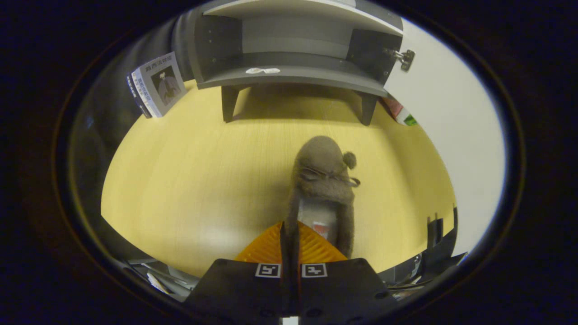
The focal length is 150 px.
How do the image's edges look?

dark, with fisheye distortion

Camera distance of the counter at pixel (189, 180) (centimetres)? Leave out the unit.

21.2

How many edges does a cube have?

twelve

distance from camera to the spot at pixel (289, 74) (centimetres)? Leave out the unit.

18.2

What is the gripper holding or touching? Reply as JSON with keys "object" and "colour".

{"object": "soft fuzzy item", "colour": "greyish brown"}

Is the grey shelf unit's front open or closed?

open

